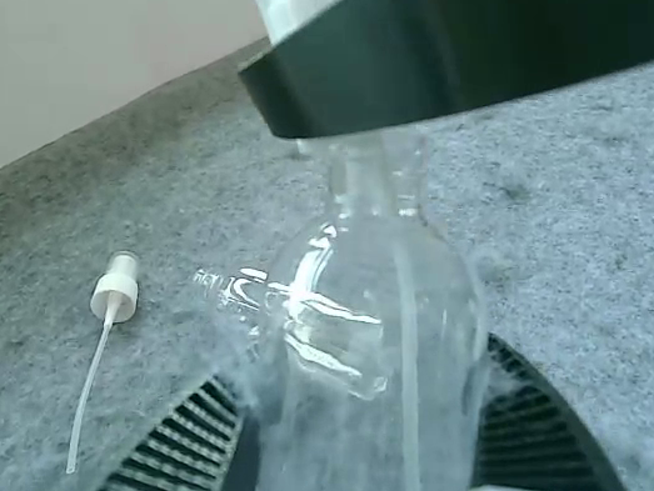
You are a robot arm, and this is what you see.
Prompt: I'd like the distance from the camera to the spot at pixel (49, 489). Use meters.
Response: 0.223m

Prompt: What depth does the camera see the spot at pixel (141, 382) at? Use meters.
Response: 0.264m

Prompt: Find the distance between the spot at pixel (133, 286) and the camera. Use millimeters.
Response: 302mm

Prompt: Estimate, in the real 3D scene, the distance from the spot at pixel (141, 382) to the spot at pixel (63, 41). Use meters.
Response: 0.345m

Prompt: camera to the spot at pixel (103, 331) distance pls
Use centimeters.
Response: 28.8cm

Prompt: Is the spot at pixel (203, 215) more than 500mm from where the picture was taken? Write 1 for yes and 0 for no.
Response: 0

